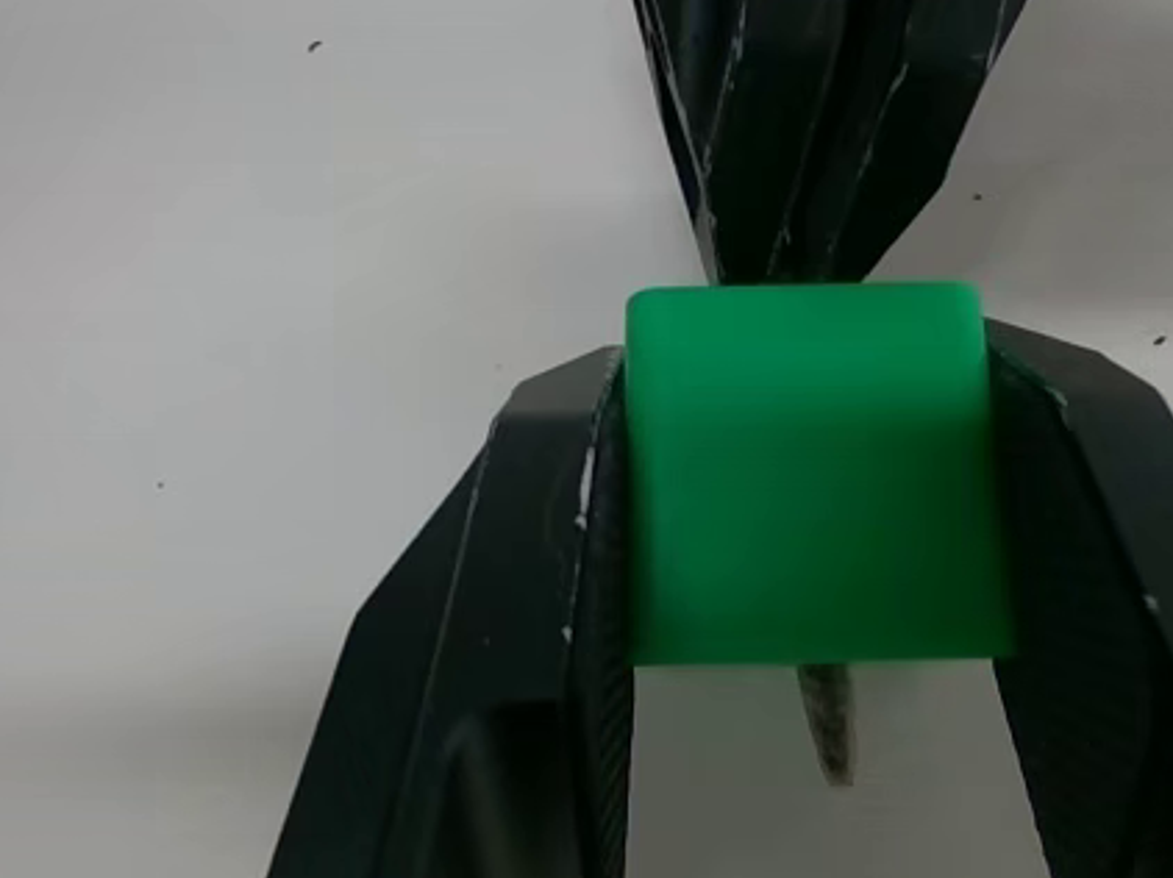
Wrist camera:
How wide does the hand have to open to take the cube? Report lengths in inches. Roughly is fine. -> 1 inch
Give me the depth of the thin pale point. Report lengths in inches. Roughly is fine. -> 3 inches
